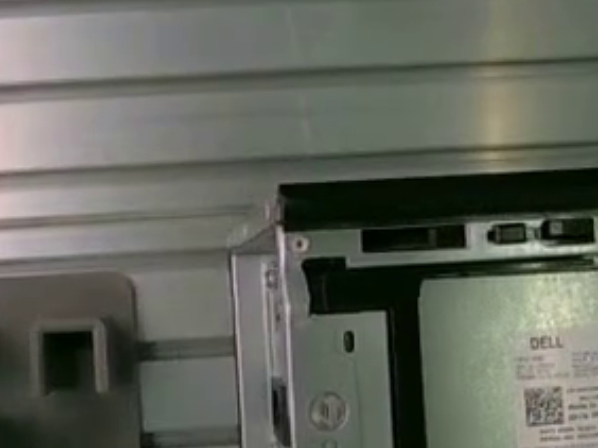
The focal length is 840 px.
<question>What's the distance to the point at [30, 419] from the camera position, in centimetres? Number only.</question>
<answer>35.2</answer>
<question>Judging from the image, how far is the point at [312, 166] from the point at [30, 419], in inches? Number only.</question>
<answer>6.6</answer>
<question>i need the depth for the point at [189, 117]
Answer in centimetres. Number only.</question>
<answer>38.0</answer>
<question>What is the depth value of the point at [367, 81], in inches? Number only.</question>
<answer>15.5</answer>
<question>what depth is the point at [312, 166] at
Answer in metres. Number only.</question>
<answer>0.387</answer>
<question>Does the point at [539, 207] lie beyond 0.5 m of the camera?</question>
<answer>Nope.</answer>
